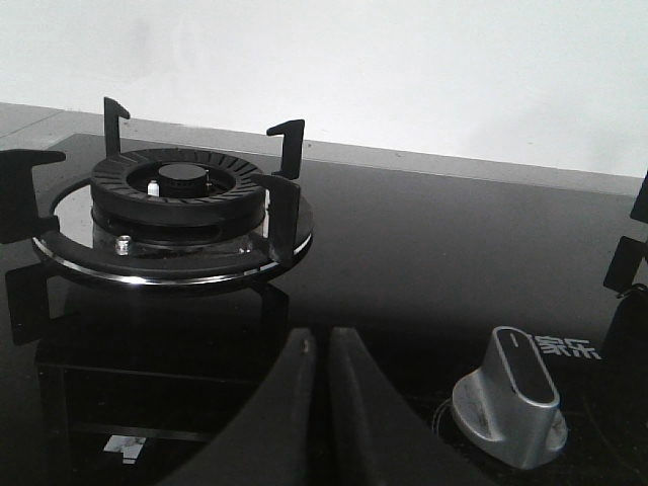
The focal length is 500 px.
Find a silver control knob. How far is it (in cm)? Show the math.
Location: (511, 400)
Edge pixels: (484, 452), (545, 365)
Size in the image = √((545 − 484)² + (452 − 365)²) = 106 px
True size ≈ 4.0 cm
Depth = focal length × true size ÷ size in the image = 500 × 4.0 ÷ 106 = 18.9 cm
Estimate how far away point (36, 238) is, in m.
0.285
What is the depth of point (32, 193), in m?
0.279
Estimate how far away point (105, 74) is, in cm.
55.0
